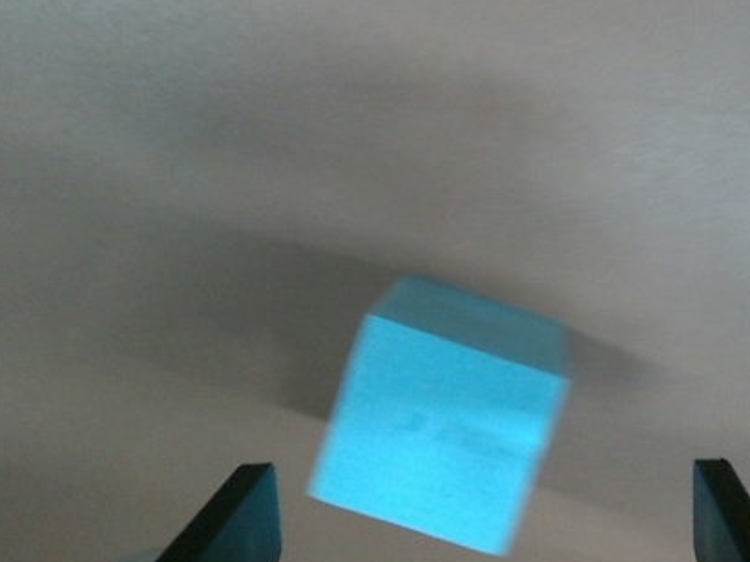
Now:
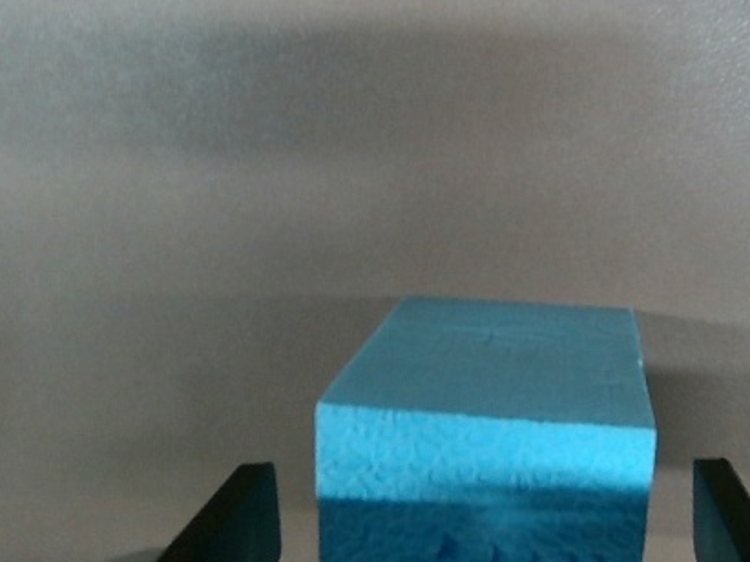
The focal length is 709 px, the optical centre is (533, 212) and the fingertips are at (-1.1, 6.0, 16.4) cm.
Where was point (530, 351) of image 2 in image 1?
[493, 324]
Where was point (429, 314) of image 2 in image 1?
[426, 287]
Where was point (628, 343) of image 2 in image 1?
[556, 334]
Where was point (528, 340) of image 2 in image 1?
[492, 318]
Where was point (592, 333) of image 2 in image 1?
[532, 326]
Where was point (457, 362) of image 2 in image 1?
[446, 316]
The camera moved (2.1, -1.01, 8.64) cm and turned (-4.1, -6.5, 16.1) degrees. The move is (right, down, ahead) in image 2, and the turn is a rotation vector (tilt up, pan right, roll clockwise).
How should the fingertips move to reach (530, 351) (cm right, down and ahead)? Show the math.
Same point in image 1: (493, 324)
Lens distortion: small
With the camera's turn undone = (493, 324) rotated by (4.1, 6.5, -16.1) degrees = (598, 269)
Shift in y = 269 - 351 = -82 px
Pixels from centre = 269 - 212 = 57 px
Depth = (focal length * move down - pixels from centre * move ahead) / shift = (709 * (-1.01) - 57 * 8.64) / (-82) = (-716.09 - 492.48) / (-82) = -1208.57 / (-82) = 14.7 cm
Right of the camera = (x - centre x) * depth / focal length = (530 - 533) * 14.7 / 709 = -0.1 cm
Down from the camera = (y - centre y) * depth / focal length = (351 - 212) * 14.7 / 709 = 2.9 cm
From the fingertips = (right, down, depth) - fingertips = (-0.1, 2.9, 14.7) - (-1.1, 6.0, 16.4) = (1.0, -3.1, -1.7) cm
Would the fingertips close on that exact spot? no
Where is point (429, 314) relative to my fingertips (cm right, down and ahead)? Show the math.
Same point in image 1: (426, 287)
Lens distortion: small
With the camera's turn undone = (426, 287) rotated by (4.1, 6.5, -16.1) degrees = (524, 251)
Shift in x = 524 - 429 = 95 px
Pixels from centre = 524 - 533 = -9 px
Depth = (focal length * move right - pixels from centre * move ahead) / shift = (709 * 2.1 - (-9) * 8.64) / 95 = (1488.9 - (-77.76)) / 95 = 1566.66 / 95 = 16.5 cm
Right of the camera = (x - centre x) * depth / focal length = (429 - 533) * 16.5 / 709 = -2.4 cm
Down from the camera = (y - centre y) * depth / focal length = (314 - 212) * 16.5 / 709 = 2.4 cm
From the fingertips = (right, down, depth) - fingertips = (-2.4, 2.4, 16.5) - (-1.1, 6.0, 16.4) = (-1.3, -3.6, 0.1) cm
Would the fingertips close on that exact spot? no
